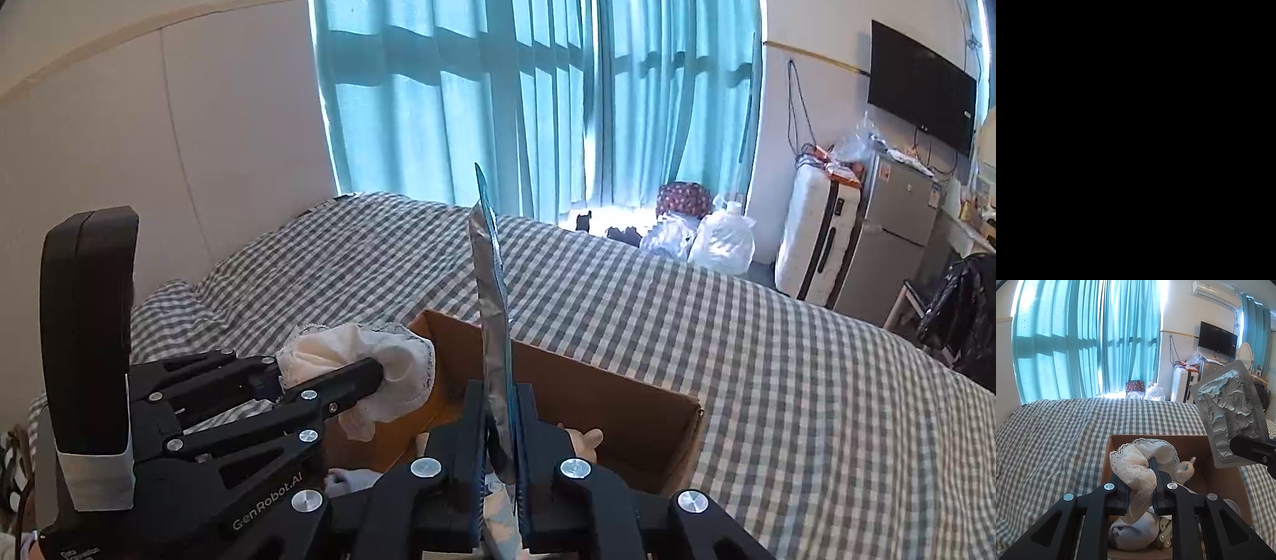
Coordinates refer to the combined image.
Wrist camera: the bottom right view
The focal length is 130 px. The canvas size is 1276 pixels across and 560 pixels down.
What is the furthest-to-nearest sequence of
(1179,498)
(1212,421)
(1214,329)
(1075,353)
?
(1214,329)
(1075,353)
(1212,421)
(1179,498)

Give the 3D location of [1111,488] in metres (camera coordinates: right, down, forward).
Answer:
(-0.015, 0.043, 0.075)

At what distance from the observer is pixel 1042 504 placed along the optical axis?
0.17 metres

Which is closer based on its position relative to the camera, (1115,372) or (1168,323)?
(1168,323)

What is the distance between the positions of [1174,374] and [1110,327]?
1.24m

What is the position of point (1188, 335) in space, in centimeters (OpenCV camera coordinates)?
(77.5, -129.1, 160.0)

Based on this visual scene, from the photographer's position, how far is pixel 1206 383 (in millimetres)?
114

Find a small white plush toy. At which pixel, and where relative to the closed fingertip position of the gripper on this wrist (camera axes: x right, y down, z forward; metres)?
[1185, 469], offset (0.085, 0.045, 0.082)

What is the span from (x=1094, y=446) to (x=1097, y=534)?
0.976 feet

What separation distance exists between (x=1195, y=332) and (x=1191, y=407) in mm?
1828

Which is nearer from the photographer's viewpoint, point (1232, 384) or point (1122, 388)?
point (1232, 384)

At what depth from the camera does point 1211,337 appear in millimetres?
1486

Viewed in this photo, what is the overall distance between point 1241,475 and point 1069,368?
4.351ft

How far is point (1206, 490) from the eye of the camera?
23.4 centimetres

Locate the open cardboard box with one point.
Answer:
(1227, 484)

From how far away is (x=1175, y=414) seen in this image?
16.80 inches

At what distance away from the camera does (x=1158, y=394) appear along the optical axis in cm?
150.2

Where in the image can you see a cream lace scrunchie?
(1144,463)

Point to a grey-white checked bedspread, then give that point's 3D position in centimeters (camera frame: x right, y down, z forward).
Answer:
(1047, 452), at (-24.6, 8.6, 29.8)

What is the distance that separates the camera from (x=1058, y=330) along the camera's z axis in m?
0.76

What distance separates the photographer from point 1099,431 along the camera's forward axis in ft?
1.21
